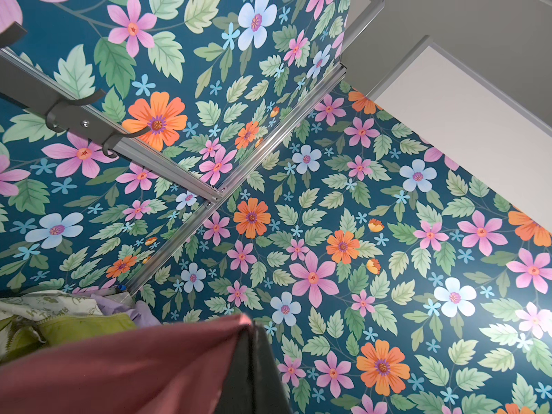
Input: Compute the depth of the surface at [485, 311] in camera coordinates. Answer in centimetres.
Output: About 60.0 centimetres.
Input: Are the camera and the surface at [1, 231] separated by more than 70 centimetres? Yes or no?
Output: no
Input: What distance is the surface at [233, 123] from the camera at? Answer in centimetres.
Output: About 55.1 centimetres.
Input: Is the surface at [155, 112] nearer the camera than the surface at [413, 329], or is it the reverse?
Output: That would be the surface at [155, 112].
Input: Please report the distance between the lens and the surface at [359, 260]. Answer in centimetres.
Output: It's about 65.9 centimetres away.
